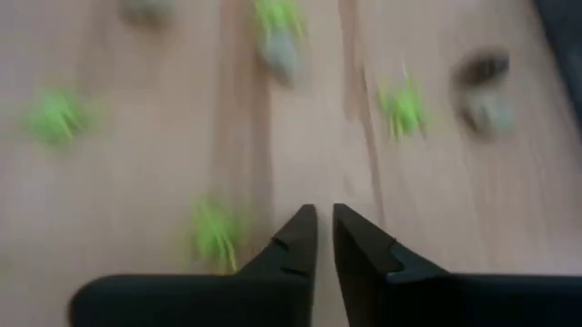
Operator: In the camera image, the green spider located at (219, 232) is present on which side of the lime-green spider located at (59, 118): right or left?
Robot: right
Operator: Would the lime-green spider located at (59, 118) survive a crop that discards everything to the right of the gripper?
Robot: yes
